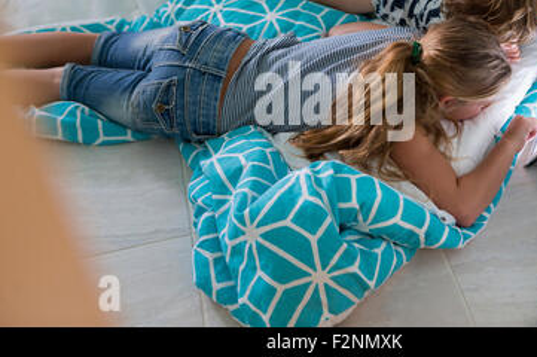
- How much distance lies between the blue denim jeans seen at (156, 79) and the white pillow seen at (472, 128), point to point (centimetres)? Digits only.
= 69.4
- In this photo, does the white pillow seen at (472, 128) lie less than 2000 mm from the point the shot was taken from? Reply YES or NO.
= NO
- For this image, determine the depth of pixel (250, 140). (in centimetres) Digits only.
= 243.0
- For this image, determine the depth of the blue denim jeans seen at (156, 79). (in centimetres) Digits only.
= 245.5
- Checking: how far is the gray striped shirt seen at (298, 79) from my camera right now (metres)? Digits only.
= 2.430
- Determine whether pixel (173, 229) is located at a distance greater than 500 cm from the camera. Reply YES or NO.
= NO
